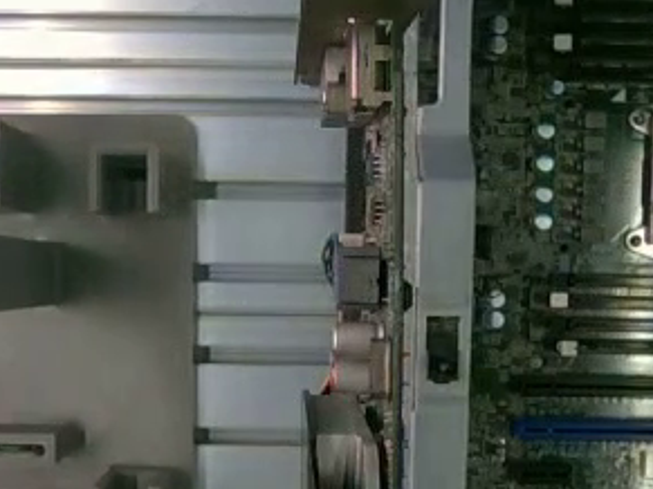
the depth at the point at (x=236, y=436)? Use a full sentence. The depth of the point at (x=236, y=436) is 427 millimeters.
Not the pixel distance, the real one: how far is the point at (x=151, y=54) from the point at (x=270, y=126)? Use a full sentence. The vector from the point at (x=151, y=54) to the point at (x=270, y=126) has a length of 67 millimeters.
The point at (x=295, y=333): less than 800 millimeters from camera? Yes
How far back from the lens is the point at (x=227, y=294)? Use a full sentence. Along the camera's viewing axis, the point at (x=227, y=294) is 429 millimeters out.
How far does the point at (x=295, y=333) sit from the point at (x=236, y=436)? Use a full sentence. The vector from the point at (x=236, y=436) to the point at (x=295, y=333) has a length of 58 millimeters.
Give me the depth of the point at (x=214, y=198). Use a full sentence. The point at (x=214, y=198) appears at a camera distance of 430 millimeters.
